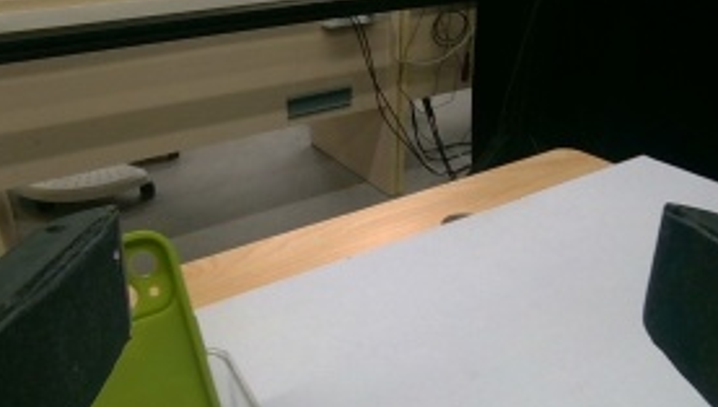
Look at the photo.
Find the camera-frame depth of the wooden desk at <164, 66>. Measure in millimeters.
about 1355 millimeters

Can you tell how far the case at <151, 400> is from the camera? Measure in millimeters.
about 254 millimeters

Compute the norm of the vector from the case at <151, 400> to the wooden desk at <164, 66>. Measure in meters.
about 1.244 meters

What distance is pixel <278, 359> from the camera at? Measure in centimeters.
about 37.3 centimeters

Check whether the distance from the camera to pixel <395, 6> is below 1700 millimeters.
yes

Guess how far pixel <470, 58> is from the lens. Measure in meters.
about 1.852 meters

